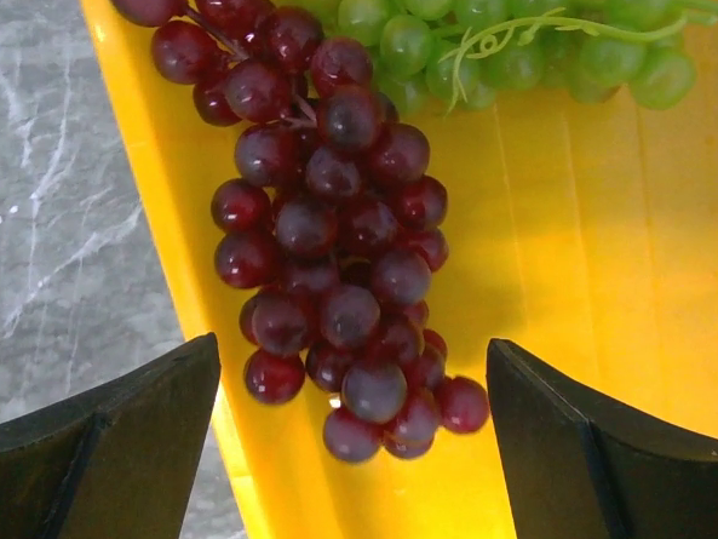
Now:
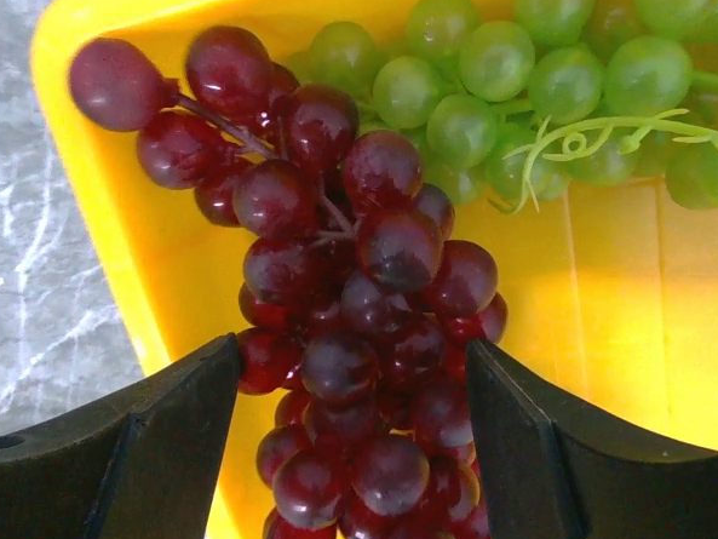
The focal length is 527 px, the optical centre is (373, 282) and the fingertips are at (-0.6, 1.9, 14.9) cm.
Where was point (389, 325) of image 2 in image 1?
[345, 190]
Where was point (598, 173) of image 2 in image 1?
[514, 78]
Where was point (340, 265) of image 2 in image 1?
[308, 151]
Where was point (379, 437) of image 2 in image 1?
[339, 289]
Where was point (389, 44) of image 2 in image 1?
out of view
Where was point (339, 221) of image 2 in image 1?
[308, 112]
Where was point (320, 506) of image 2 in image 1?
[290, 337]
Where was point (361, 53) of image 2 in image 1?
out of view
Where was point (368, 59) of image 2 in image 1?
out of view
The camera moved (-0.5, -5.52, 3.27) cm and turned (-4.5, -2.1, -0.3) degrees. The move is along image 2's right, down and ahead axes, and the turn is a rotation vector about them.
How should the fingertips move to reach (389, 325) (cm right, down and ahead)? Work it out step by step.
Match in image 1: (345, 190)
Lens distortion: small
Without the rotation = (345, 190) rotated by (4.5, 2.1, 0.3) degrees = (365, 147)
Disparity in y = 147 − 325 = -178 px
Pixels from centre = 147 − 282 = -135 px
Depth = (focal length × move down − pixels from centre × move ahead) ÷ disparity = (527 × (-5.52) − (-135) × 3.27) ÷ (-178) = (-2909.04 − (-441.45)) ÷ (-178) = -2467.59 ÷ (-178) = 13.9 cm
Right of the camera = (x − centre x) × depth ÷ focal length = (389 − 373) × 13.9 ÷ 527 = 0.4 cm
Down from the camera = (y − centre y) × depth ÷ focal length = (325 − 282) × 13.9 ÷ 527 = 1.1 cm
From the fingertips = (right, down, depth) − fingertips = (0.4, 1.1, 13.9) − (-0.6, 1.9, 14.9) = (1.0, -0.8, -1.0) cm
Between the fingers? maybe
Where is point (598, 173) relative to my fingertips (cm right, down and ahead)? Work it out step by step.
Match in image 1: (514, 78)
Lens distortion: small
Without the rotation = (514, 78) rotated by (4.5, 2.1, 0.3) degrees = (541, 27)
Disparity in y = 27 − 173 = -146 px
Pixels from centre = 27 − 282 = -255 px
Depth = (focal length × move down − pixels from centre × move ahead) ÷ disparity = (527 × (-5.52) − (-255) × 3.27) ÷ (-146) = (-2909.04 − (-833.85)) ÷ (-146) = -2075.19 ÷ (-146) = 14.2 cm
Right of the camera = (x − centre x) × depth ÷ focal length = (598 − 373) × 14.2 ÷ 527 = 6.1 cm
Down from the camera = (y − centre y) × depth ÷ focal length = (173 − 282) × 14.2 ÷ 527 = -2.9 cm
From the fingertips = (right, down, depth) − fingertips = (6.1, -2.9, 14.2) − (-0.6, 1.9, 14.9) = (6.7, -4.8, -0.7) cm
Between the fingers? no
